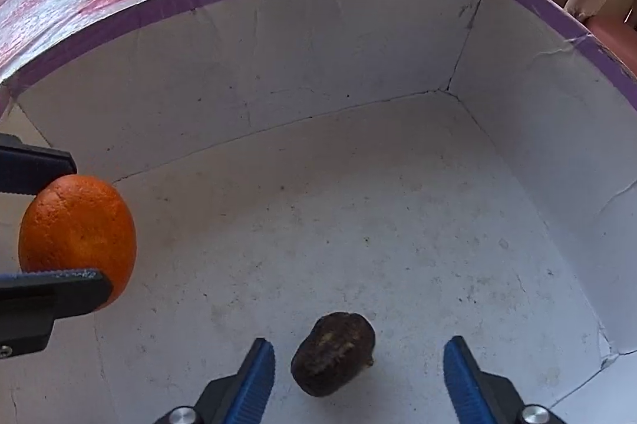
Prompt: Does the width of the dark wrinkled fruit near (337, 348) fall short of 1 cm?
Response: no

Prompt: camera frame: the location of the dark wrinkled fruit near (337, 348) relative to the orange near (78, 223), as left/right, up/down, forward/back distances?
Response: 7.3 cm to the right, 4.6 cm down, 5.7 cm forward

